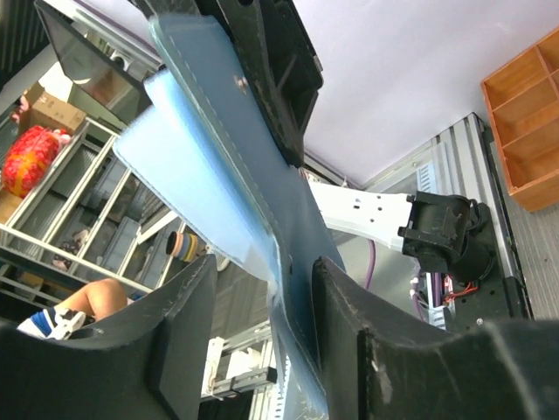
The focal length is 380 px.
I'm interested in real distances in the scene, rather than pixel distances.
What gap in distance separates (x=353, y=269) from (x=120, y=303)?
0.661 m

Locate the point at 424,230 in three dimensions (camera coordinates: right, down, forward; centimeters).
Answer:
(17.4, 2.5, 45.6)

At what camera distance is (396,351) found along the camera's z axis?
0.178ft

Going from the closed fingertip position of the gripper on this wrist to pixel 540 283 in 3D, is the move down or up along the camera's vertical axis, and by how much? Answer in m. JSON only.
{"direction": "down", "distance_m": 0.069}

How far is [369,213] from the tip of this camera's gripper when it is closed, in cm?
35.8

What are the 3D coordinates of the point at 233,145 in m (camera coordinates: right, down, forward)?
(-0.014, -0.020, 0.117)

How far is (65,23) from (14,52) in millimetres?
4232

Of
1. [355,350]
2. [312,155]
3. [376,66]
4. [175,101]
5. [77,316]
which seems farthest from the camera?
[77,316]

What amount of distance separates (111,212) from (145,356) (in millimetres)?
4163

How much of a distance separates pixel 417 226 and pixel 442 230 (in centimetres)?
2.8

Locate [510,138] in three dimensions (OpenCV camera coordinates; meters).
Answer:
(0.345, -0.106, 0.570)

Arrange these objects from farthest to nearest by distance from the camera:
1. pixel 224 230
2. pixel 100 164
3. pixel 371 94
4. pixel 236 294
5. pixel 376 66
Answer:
pixel 100 164 > pixel 236 294 > pixel 371 94 > pixel 376 66 > pixel 224 230

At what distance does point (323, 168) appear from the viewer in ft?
2.805

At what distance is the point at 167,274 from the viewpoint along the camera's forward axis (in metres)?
3.830

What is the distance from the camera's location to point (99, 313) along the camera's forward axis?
3.269 ft

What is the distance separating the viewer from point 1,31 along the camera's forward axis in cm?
345.9

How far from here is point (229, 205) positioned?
12.3cm

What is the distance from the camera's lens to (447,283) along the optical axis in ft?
1.836

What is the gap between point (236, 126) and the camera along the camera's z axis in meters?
0.125

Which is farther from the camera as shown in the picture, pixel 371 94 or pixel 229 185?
pixel 371 94

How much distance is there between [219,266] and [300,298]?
3.945m

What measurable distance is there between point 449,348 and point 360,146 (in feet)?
2.623

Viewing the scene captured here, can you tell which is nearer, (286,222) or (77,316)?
(286,222)

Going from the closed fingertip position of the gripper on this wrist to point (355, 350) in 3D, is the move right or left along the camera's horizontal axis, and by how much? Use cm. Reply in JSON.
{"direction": "right", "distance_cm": 2.3}

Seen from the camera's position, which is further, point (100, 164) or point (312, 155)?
point (100, 164)

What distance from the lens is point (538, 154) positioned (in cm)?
53.3

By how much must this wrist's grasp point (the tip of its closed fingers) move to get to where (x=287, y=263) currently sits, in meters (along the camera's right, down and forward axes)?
(0.010, -0.002, -0.020)
